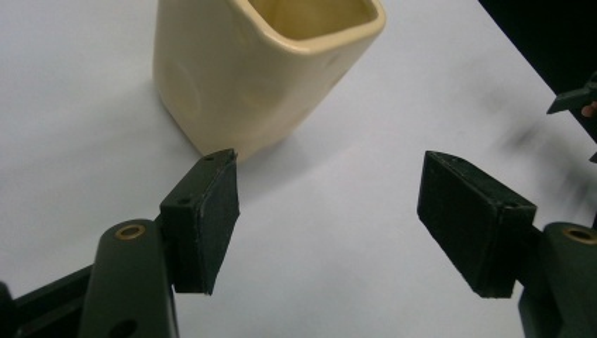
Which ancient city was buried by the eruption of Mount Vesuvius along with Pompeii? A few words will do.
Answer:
Herculaneum
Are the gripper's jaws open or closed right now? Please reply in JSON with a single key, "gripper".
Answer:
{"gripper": "open"}
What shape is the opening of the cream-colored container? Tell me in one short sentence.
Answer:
Its opening is roughly square with rounded corners.
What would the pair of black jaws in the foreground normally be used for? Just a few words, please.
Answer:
gripping and picking up objects
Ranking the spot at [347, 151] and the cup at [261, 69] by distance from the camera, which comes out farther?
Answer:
spot at [347, 151]
